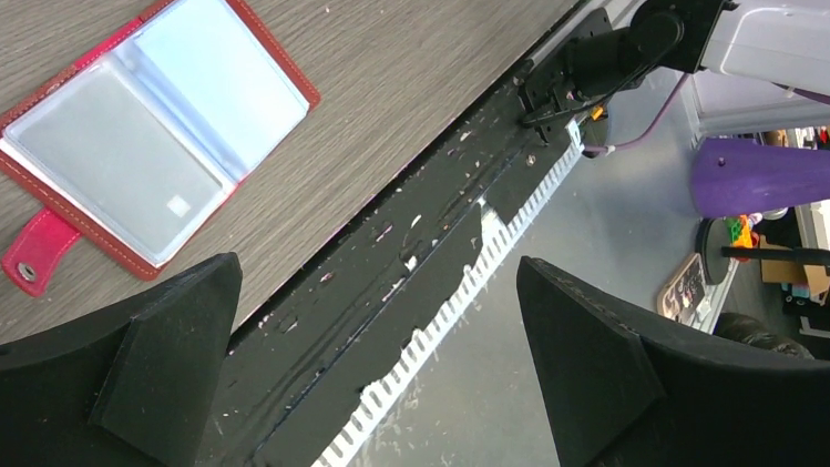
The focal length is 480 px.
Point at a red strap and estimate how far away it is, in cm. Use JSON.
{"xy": [48, 236], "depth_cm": 23.1}
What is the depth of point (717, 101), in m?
0.739
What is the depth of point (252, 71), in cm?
29.1
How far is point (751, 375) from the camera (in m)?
0.055
